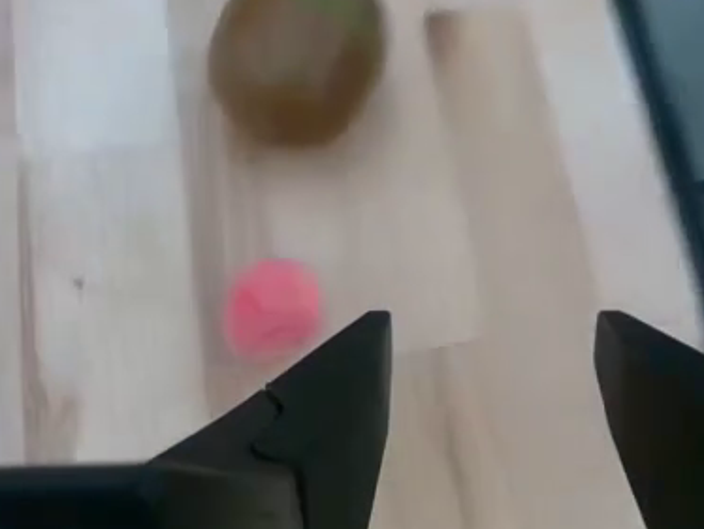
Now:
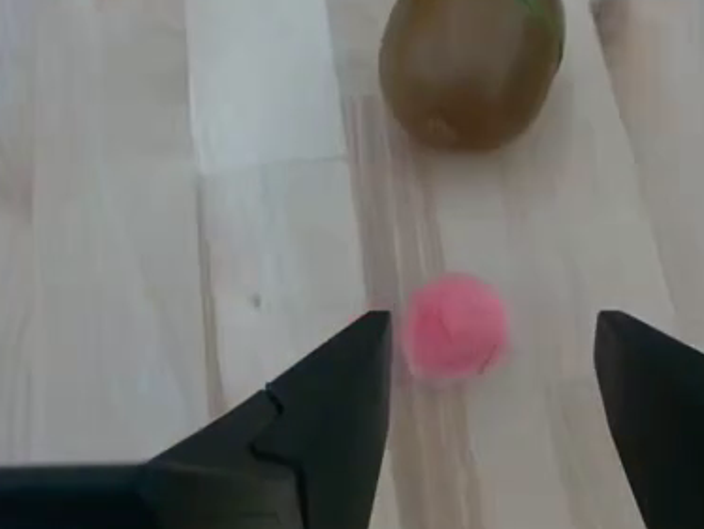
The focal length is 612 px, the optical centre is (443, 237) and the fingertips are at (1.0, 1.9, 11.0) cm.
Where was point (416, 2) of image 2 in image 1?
[245, 8]
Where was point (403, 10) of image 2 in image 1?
[233, 13]
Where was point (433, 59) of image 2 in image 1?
[261, 60]
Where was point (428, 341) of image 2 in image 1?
[248, 321]
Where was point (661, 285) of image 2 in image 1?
[468, 273]
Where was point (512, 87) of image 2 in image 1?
[329, 91]
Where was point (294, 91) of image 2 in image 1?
[127, 79]
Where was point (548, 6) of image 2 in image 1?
[366, 19]
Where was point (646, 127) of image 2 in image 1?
[463, 131]
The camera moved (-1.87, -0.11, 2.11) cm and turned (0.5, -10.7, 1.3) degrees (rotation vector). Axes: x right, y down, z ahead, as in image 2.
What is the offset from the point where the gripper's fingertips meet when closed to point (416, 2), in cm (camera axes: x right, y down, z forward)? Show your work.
Match in image 1: (245, 8)
Lens distortion: small
With the camera's turn undone = (245, 8) rotated by (-0.5, 10.7, -1.3) degrees = (361, 27)
Shift in x = 361 − 416 = -55 px
Pixels from centre = 361 − 443 = -82 px
Depth = (focal length × move right − pixels from centre × move ahead) ÷ shift = (612 × (-1.87) − (-82) × 2.11) ÷ (-55) = (-1144.44 − (-173.02)) ÷ (-55) = -971.42 ÷ (-55) = 17.7 cm
Right of the camera = (x − centre x) × depth ÷ focal length = (416 − 443) × 17.7 ÷ 612 = -0.8 cm
Down from the camera = (y − centre y) × depth ÷ focal length = (2 − 237) × 17.7 ÷ 612 = -6.8 cm
Offset = (right, down, depth) − fingertips = (-0.8, -6.8, 17.7) − (1.0, 1.9, 11.0) = (-1.8, -8.7, 6.7) cm
Between the fingers? no
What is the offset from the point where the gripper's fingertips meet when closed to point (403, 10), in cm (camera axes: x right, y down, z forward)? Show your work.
Match in image 1: (233, 13)
Lens distortion: small
With the camera's turn undone = (233, 13) rotated by (-0.5, 10.7, -1.3) degrees = (350, 32)
Shift in x = 350 − 403 = -53 px
Pixels from centre = 350 − 443 = -93 px
Depth = (focal length × move right − pixels from centre × move ahead) ÷ shift = (612 × (-1.87) − (-93) × 2.11) ÷ (-53) = (-1144.44 − (-196.23)) ÷ (-53) = -948.21 ÷ (-53) = 17.9 cm
Right of the camera = (x − centre x) × depth ÷ focal length = (403 − 443) × 17.9 ÷ 612 = -1.2 cm
Down from the camera = (y − centre y) × depth ÷ focal length = (10 − 237) × 17.9 ÷ 612 = -6.6 cm
Offset = (right, down, depth) − fingertips = (-1.2, -6.6, 17.9) − (1.0, 1.9, 11.0) = (-2.2, -8.5, 6.9) cm
Between the fingers? no
